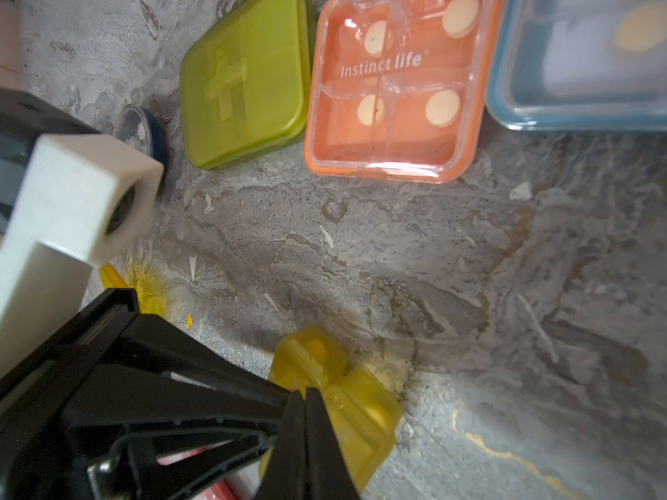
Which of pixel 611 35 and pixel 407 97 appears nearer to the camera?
pixel 611 35

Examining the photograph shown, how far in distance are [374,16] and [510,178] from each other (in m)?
0.078

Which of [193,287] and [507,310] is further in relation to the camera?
[193,287]

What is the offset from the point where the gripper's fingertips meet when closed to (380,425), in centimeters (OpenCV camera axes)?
(2.8, 1.9, 2.5)

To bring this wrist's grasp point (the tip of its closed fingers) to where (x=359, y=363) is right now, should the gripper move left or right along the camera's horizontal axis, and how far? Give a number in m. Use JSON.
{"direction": "right", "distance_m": 0.021}

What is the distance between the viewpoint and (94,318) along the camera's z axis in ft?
0.392

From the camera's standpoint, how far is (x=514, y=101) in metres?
0.088

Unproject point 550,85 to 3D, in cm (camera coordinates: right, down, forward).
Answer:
(6.3, -4.5, 8.8)

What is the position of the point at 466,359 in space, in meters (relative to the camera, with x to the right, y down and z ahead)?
(0.052, 0.041, 0.118)

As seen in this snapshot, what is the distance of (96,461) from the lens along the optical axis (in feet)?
0.276

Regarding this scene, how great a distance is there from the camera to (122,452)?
3.69 inches

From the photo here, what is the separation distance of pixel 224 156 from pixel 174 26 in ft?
0.459

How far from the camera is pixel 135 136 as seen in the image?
219mm

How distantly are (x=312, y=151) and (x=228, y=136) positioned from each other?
58mm

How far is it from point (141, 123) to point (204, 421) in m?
0.218

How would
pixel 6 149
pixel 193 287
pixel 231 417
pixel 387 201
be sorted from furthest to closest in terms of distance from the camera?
pixel 193 287 → pixel 387 201 → pixel 231 417 → pixel 6 149

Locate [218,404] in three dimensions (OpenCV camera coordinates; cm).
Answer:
(-4.4, 5.4, 10.1)

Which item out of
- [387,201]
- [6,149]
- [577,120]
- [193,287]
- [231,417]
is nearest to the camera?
[6,149]

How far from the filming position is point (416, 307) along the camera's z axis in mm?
126

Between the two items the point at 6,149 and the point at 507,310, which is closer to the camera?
the point at 6,149

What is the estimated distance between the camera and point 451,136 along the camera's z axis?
100 mm

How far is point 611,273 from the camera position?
0.096 meters

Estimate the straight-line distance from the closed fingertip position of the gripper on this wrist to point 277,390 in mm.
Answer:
26

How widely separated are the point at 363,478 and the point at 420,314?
67 mm

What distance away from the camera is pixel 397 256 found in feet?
0.423

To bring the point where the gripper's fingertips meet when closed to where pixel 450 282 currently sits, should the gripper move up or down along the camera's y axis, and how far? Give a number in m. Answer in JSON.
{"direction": "up", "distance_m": 0.037}

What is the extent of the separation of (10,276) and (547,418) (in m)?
0.172
